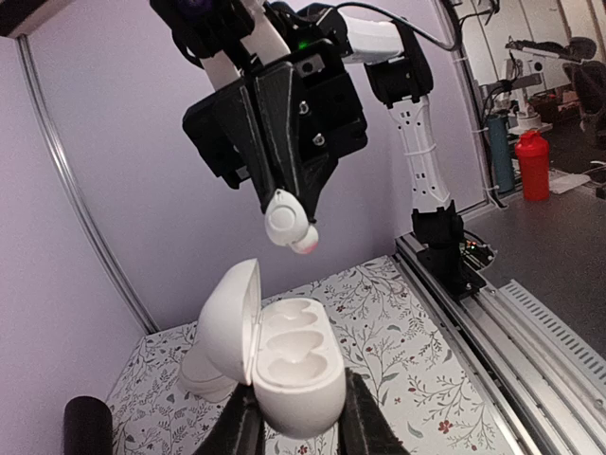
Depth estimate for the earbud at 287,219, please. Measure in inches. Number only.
4.6

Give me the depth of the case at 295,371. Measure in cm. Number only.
7.7

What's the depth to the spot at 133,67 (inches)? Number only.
25.1

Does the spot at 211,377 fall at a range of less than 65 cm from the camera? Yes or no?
Yes.

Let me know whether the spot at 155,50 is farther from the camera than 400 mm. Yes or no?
Yes.

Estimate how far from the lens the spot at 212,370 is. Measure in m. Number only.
0.540

